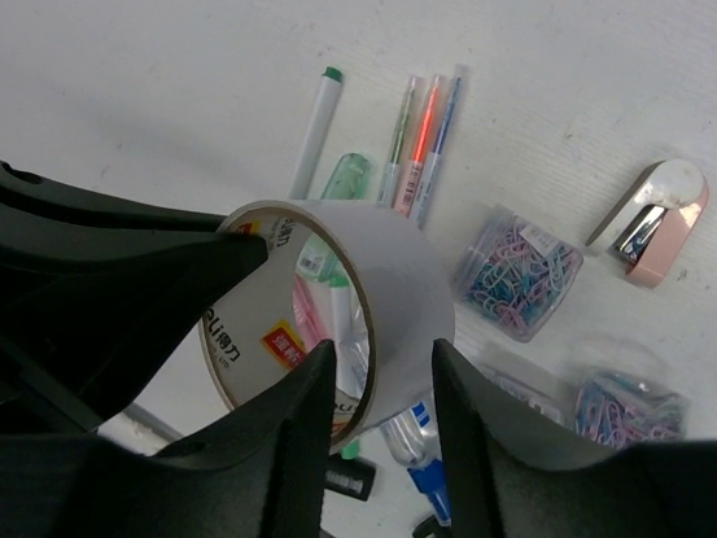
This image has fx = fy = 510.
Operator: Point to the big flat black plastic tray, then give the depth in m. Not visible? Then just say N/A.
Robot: N/A
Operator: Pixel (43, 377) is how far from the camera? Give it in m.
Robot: Pixel (43, 377) lies at roughly 0.128 meters from the camera.
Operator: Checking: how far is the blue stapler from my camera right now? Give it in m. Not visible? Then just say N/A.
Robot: N/A
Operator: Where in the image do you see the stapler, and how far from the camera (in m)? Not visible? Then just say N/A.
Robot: (651, 226), 0.256 meters
